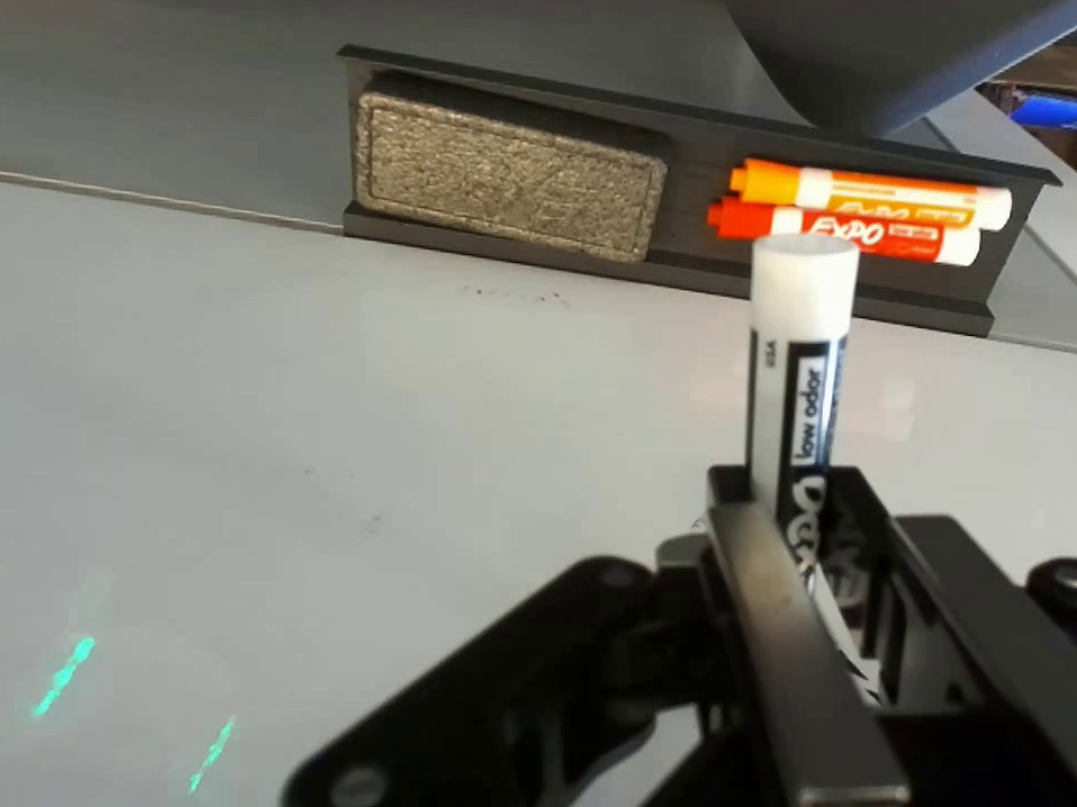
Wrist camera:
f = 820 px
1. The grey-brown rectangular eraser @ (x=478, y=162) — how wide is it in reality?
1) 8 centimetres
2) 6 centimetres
2
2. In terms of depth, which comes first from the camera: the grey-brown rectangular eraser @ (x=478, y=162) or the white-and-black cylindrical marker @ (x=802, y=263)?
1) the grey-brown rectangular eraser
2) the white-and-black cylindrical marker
2
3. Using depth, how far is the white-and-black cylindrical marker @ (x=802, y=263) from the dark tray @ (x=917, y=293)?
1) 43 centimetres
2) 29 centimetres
2
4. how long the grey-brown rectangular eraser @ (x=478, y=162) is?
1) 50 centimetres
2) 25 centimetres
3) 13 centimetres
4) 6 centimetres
3
